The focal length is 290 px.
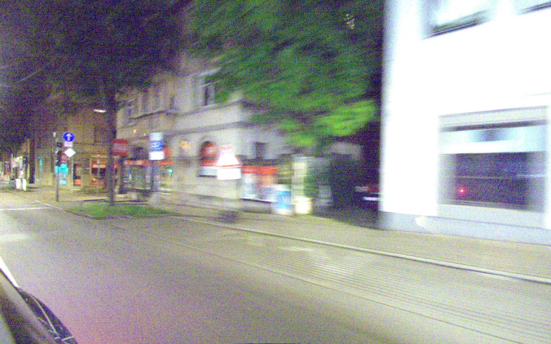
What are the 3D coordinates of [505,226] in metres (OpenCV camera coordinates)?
(4.85, 1.12, 5.92)

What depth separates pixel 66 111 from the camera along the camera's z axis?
20.1m

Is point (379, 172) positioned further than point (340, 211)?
Yes

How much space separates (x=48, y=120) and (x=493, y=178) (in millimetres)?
43474

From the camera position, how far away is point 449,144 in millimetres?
6755

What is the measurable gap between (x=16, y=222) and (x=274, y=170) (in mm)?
8869

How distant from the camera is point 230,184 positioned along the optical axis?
11.9 metres

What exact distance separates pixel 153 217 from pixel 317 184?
629 cm

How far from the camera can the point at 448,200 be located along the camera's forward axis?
6709 millimetres

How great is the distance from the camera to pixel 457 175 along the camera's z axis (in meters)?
6.68

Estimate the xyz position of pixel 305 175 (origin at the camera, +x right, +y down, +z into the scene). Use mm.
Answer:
(1163, 149, 9744)

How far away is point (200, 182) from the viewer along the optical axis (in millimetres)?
13335

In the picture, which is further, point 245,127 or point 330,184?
point 245,127

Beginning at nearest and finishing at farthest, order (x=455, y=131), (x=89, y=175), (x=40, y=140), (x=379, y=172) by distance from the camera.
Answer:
(x=455, y=131)
(x=379, y=172)
(x=89, y=175)
(x=40, y=140)

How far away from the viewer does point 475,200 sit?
641 cm

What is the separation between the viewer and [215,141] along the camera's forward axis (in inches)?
494

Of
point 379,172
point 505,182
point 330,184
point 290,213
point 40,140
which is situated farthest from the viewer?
point 40,140

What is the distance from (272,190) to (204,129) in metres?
4.61

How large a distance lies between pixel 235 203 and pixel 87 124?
25.1 m

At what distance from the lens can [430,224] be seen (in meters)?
6.82

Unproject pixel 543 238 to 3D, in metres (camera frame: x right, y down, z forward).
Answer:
(5.26, 1.28, 5.53)

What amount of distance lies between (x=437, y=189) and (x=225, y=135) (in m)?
8.15

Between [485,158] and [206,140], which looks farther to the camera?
[206,140]
